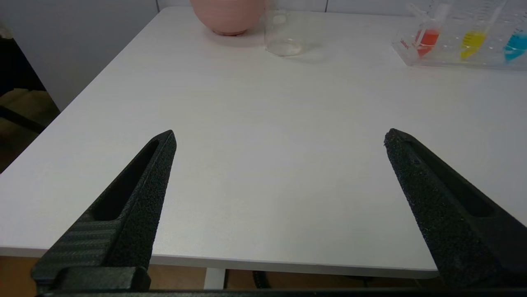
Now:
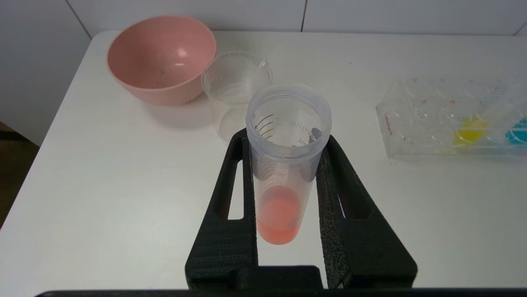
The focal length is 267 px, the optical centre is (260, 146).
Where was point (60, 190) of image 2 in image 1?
[138, 72]
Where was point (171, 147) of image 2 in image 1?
[228, 55]
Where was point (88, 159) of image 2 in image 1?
[161, 58]
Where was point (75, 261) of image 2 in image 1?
[150, 106]
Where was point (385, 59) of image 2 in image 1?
[396, 22]
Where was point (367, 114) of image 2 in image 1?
[386, 46]
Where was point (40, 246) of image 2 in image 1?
[121, 98]
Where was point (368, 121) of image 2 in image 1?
[388, 48]
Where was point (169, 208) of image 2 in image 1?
[229, 83]
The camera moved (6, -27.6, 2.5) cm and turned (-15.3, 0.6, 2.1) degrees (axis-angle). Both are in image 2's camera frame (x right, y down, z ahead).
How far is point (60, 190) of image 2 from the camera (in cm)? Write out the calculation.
In image 1: (138, 72)
Lens distortion: small
Corrected for the turn = (138, 72) rotated by (15.3, -0.6, -2.1) degrees = (115, -8)
Parallax in y = -8 - 190 = -198 px
Pixels from centre = -8 - 146 = -154 px
Depth = (focal length × move down - pixels from centre × move ahead) / parallax = (267 × (-27.6) - (-154) × 2.5) / (-198) = (-7369.2 - (-385)) / (-198) = -6984.2 / (-198) = 35.3 cm
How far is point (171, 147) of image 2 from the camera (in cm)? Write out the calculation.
In image 1: (228, 55)
Lens distortion: small
Corrected for the turn = (228, 55) rotated by (15.3, -0.6, -2.1) degrees = (215, -34)
Parallax in y = -34 - 147 = -181 px
Pixels from centre = -34 - 146 = -180 px
Depth = (focal length × move down - pixels from centre × move ahead) / parallax = (267 × (-27.6) - (-180) × 2.5) / (-181) = (-7369.2 - (-450)) / (-181) = -6919.2 / (-181) = 38.2 cm
